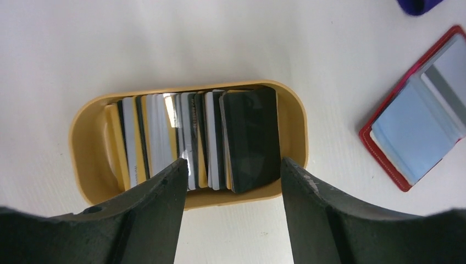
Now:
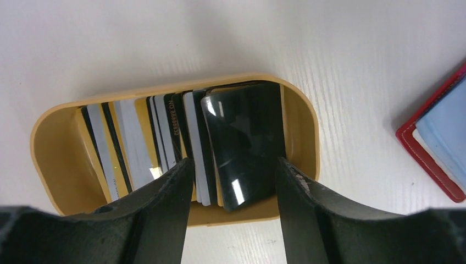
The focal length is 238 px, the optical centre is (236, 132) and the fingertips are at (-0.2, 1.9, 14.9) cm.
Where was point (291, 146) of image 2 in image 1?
[282, 141]
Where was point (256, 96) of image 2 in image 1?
[260, 99]
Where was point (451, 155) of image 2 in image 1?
[397, 151]
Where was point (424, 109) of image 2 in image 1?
[377, 114]
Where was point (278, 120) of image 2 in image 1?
[274, 119]
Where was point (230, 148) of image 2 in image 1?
[240, 141]
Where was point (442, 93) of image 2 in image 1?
[387, 102]
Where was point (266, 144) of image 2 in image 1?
[266, 140]
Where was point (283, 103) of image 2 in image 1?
[277, 105]
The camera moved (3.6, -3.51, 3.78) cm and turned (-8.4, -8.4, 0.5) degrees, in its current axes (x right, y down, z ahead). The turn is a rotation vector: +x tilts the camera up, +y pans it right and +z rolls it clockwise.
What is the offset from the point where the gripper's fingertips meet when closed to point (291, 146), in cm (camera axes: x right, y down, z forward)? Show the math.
Match in image 1: (282, 141)
Lens distortion: small
With the camera's turn undone = (282, 141) rotated by (8.4, 8.4, -0.5) degrees = (320, 105)
Disparity in y = 105 − 146 = -41 px
Pixels from centre = 105 − 132 = -27 px
Depth = (focal length × move down − pixels from centre × move ahead) / disparity = (238 × (-3.51) − (-27) × 3.78) / (-41) = (-835.38 − (-102.06)) / (-41) = -733.32 / (-41) = 17.9 cm
Right of the camera = (x − centre x) × depth / focal length = (291 − 236) × 17.9 / 238 = 4.1 cm
Down from the camera = (y − centre y) × depth / focal length = (146 − 132) × 17.9 / 238 = 1.1 cm
Offset = (right, down, depth) − fingertips = (4.1, 1.1, 17.9) − (-0.2, 1.9, 14.9) = (4.3, -0.8, 3.0) cm
Between the fingers? no
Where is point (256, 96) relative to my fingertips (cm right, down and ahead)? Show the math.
Match in image 1: (260, 99)
Lens distortion: small
With the camera's turn undone = (260, 99) rotated by (8.4, 8.4, -0.5) degrees = (297, 61)
Disparity in x = 297 − 256 = 41 px
Pixels from centre = 297 − 236 = 61 px
Depth = (focal length × move right − pixels from centre × move ahead) / disparity = (238 × 3.6 − 61 × 3.78) / 41 = (856.8 − 230.58) / 41 = 626.22 / 41 = 15.3 cm
Right of the camera = (x − centre x) × depth / focal length = (256 − 236) × 15.3 / 238 = 1.3 cm
Down from the camera = (y − centre y) × depth / focal length = (96 − 132) × 15.3 / 238 = -2.3 cm
Offset = (right, down, depth) − fingertips = (1.3, -2.3, 15.3) − (-0.2, 1.9, 14.9) = (1.5, -4.2, 0.4) cm
Between the fingers? no
